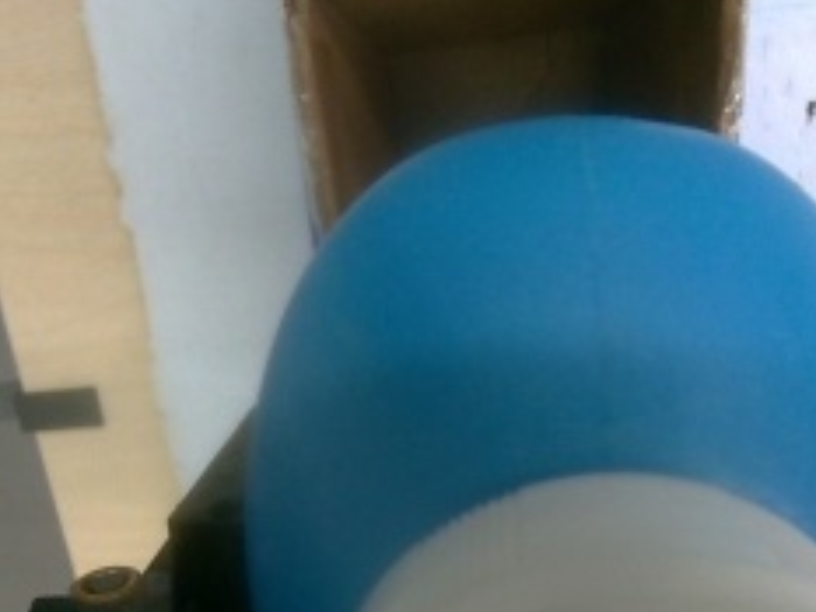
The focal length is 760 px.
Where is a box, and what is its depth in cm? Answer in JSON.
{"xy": [418, 68], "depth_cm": 31.3}
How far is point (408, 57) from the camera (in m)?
0.311
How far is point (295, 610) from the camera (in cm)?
8.6
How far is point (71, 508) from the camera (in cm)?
41.4
